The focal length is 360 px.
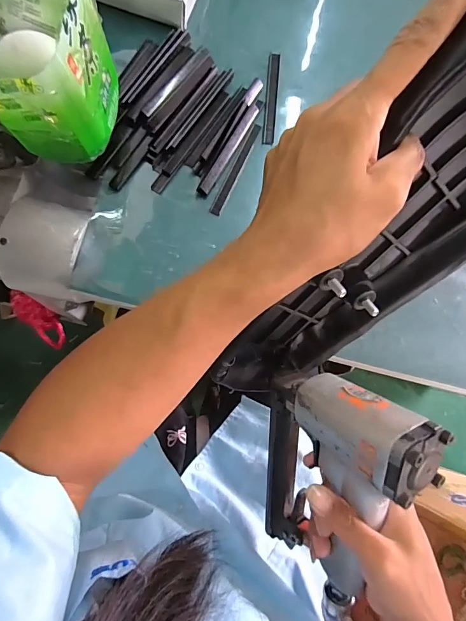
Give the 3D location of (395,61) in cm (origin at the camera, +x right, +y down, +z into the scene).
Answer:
(6.9, -10.6, 16.3)

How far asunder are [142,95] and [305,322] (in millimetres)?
280

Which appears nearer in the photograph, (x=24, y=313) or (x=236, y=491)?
(x=236, y=491)

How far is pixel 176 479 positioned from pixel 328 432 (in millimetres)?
226

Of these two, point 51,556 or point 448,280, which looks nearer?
point 51,556

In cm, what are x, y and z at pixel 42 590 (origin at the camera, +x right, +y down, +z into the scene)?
(-8.5, 12.5, 15.4)

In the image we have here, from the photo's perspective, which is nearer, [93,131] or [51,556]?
[51,556]

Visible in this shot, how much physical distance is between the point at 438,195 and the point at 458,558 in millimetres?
571

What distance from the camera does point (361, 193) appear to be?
170 millimetres

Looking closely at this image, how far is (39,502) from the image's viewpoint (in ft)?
0.611

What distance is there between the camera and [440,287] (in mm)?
373

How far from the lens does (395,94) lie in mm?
168

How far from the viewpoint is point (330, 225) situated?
0.566 ft

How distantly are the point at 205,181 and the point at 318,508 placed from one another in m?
0.300

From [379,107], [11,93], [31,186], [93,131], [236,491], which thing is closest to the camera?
[379,107]

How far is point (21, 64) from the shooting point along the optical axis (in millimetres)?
256

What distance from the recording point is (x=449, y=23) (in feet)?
0.521

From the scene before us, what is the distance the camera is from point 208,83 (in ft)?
1.257

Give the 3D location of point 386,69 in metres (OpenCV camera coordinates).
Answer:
(0.065, -0.103, 0.164)

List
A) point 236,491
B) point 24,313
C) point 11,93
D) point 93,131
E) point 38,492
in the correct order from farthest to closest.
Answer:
point 24,313, point 236,491, point 93,131, point 11,93, point 38,492

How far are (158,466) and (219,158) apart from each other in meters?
0.340

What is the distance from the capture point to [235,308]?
19.0 centimetres
